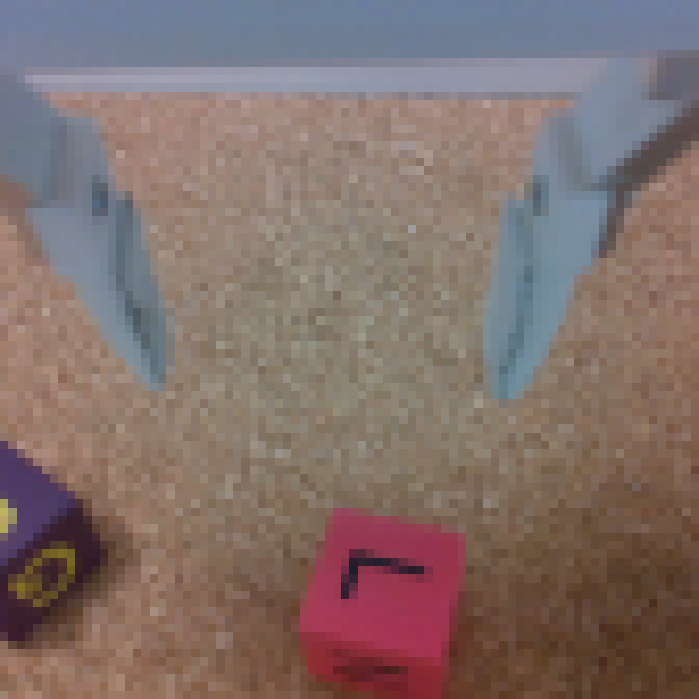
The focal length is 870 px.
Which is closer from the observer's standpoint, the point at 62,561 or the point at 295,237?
the point at 62,561

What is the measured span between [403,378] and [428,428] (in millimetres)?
21

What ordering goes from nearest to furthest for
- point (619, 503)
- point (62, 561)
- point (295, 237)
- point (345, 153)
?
point (62, 561) < point (619, 503) < point (295, 237) < point (345, 153)

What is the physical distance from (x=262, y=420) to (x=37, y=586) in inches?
3.30

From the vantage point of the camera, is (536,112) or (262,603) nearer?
(262,603)

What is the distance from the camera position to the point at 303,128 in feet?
1.22

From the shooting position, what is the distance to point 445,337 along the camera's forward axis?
0.993 feet

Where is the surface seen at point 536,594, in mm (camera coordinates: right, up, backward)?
(49, -68, -244)

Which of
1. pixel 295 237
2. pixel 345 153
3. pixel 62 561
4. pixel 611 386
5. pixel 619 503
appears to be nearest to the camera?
pixel 62 561

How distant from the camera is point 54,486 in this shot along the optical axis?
23.1cm

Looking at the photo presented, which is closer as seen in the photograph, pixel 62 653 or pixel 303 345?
pixel 62 653

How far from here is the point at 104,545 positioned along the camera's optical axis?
0.26 metres

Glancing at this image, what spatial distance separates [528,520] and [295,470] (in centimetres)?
7.2

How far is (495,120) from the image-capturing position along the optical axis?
371 mm

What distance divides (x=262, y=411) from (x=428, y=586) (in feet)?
0.32

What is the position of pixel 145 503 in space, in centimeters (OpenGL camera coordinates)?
(-6.5, -4.7, -26.7)

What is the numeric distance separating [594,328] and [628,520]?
73mm

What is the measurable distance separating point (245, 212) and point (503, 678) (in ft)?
0.65

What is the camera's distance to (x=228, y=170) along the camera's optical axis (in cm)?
35.9

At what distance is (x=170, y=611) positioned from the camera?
0.24 meters

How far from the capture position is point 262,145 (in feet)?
1.21

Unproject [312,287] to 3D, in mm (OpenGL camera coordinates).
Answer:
(-17, 23, -319)

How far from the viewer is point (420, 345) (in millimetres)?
301
